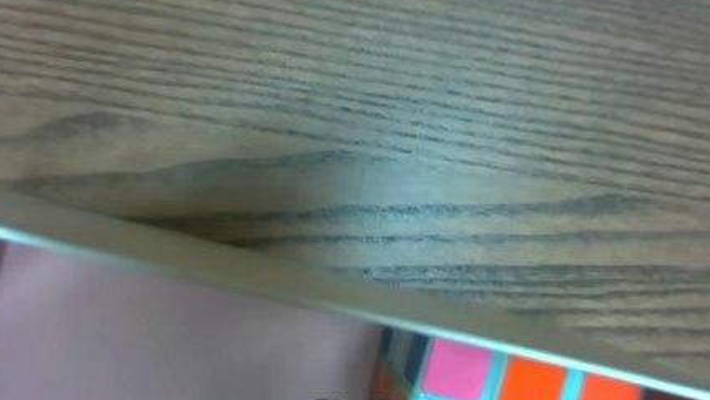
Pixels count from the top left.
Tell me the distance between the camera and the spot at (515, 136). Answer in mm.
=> 191
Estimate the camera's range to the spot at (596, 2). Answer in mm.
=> 197
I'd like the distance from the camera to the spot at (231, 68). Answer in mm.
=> 184
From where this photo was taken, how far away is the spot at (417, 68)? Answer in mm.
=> 190
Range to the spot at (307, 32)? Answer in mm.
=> 187
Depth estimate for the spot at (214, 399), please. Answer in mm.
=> 175
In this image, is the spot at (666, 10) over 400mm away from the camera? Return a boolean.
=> false
